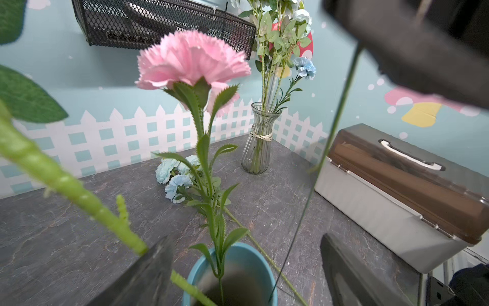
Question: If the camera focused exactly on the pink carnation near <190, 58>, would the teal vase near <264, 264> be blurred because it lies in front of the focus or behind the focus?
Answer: Behind the focus.

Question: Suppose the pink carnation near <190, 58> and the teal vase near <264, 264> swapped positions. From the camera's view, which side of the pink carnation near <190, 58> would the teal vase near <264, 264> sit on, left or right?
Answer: Left.

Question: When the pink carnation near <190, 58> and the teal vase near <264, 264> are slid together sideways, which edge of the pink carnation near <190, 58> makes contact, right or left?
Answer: Right.

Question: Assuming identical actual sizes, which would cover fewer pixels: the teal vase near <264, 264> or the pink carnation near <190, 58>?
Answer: The teal vase.

